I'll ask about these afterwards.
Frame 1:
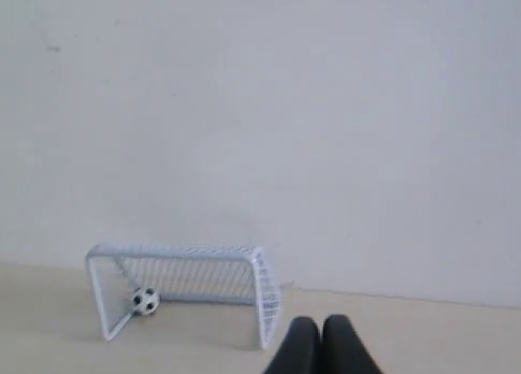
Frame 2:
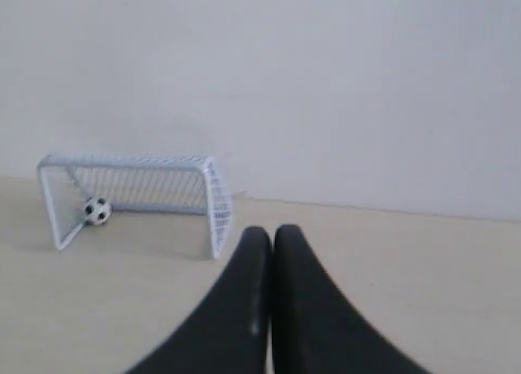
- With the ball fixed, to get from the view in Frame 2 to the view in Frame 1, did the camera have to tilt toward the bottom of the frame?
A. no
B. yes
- A. no
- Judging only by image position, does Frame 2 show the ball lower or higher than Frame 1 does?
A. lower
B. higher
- B. higher
